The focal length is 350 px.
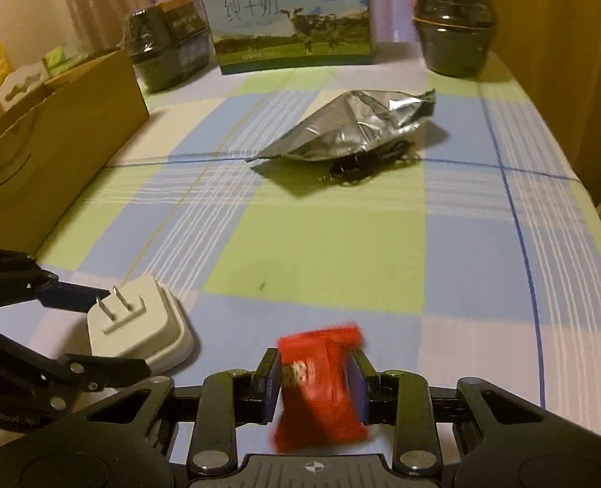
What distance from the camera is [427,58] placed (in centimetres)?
46.9

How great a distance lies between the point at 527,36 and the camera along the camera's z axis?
1.689 ft

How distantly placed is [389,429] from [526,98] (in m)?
0.480

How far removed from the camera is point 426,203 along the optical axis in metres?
0.272

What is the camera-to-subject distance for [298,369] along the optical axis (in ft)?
0.451

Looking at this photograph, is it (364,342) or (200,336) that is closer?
(364,342)

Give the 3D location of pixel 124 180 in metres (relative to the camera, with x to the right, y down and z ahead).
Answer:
(-0.213, -0.080, 0.386)

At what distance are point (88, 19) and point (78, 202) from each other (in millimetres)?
1876

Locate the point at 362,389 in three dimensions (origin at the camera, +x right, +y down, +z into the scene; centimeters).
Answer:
(1.9, 4.4, 10.1)

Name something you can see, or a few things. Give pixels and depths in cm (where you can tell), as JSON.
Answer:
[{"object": "red snack packet", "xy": [319, 395], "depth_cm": 12.9}, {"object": "milk carton box", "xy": [291, 17], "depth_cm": 48.8}, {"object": "silver foil bag", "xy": [352, 128], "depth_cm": 30.6}, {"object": "open cardboard box", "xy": [45, 154], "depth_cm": 32.0}, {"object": "coiled black cable", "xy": [362, 166]}]

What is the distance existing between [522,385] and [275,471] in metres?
0.168

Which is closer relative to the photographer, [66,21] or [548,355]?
[548,355]

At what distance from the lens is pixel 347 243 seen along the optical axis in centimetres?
25.4

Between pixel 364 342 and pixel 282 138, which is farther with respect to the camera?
pixel 282 138

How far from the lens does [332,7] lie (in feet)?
1.518

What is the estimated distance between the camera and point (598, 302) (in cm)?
17.8

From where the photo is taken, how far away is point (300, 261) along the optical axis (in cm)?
24.9

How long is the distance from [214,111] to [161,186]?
176mm
